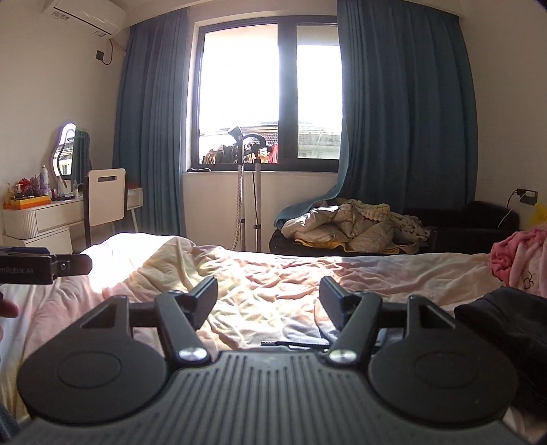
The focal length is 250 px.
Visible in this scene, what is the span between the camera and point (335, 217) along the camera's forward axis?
1.37m

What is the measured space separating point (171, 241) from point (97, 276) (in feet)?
0.83

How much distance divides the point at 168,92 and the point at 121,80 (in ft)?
1.92

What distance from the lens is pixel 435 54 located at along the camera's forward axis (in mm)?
1379

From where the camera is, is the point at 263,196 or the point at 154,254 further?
the point at 263,196

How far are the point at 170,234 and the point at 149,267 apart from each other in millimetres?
1506

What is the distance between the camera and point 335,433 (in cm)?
3.3

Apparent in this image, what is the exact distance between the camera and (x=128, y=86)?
1838 mm

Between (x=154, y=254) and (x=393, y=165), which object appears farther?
(x=393, y=165)

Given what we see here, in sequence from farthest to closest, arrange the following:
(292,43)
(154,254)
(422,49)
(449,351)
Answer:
1. (292,43)
2. (422,49)
3. (154,254)
4. (449,351)

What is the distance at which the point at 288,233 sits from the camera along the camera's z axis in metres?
1.44

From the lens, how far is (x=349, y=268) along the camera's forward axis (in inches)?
26.84

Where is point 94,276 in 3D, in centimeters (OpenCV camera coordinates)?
(-42.2, 13.5, 50.9)

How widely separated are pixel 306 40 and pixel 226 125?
1.03 metres

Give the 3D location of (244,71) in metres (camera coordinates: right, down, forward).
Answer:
(-0.198, -1.280, 1.931)

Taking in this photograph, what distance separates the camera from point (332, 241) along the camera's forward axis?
4.375 ft

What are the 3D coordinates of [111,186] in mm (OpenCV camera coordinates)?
(-989, -219, 1397)

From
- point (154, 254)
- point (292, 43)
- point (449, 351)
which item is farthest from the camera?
point (292, 43)

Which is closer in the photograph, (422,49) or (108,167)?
(422,49)

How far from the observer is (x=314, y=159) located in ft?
6.25

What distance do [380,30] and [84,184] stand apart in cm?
231.7

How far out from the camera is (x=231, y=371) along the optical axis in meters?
0.05

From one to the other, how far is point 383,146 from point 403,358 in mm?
1835
